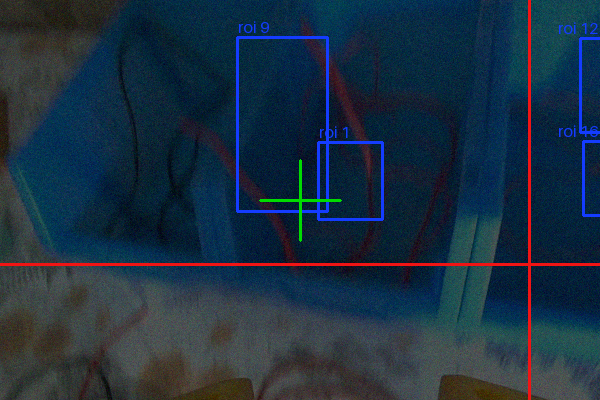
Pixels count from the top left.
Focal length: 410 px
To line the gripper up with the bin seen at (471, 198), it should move 0.067 m to the right and 0.001 m up.
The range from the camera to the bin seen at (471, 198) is 0.214 m.
